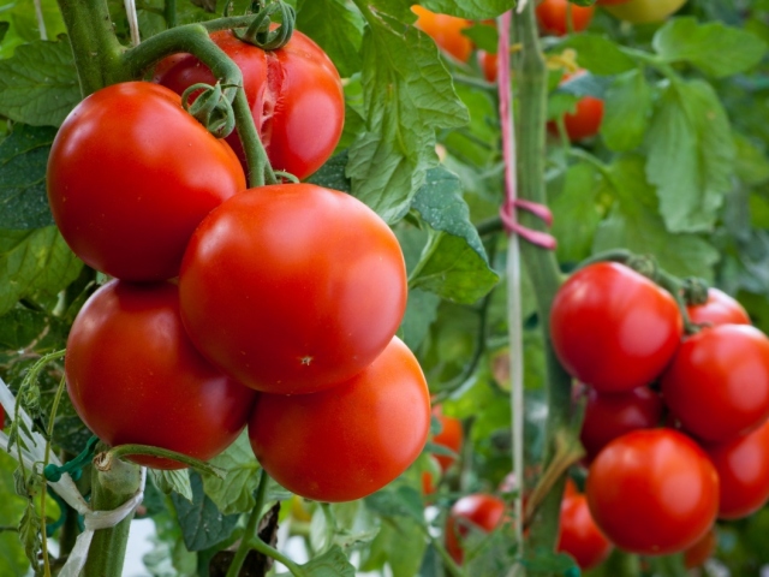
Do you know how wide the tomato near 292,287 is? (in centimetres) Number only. 7.5
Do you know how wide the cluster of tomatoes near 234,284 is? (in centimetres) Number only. 11.9
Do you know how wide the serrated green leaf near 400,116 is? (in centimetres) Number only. 4.2
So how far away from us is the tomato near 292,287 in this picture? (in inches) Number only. 19.1
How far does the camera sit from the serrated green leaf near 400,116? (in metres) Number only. 0.616
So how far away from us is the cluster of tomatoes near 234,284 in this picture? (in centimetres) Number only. 48.6
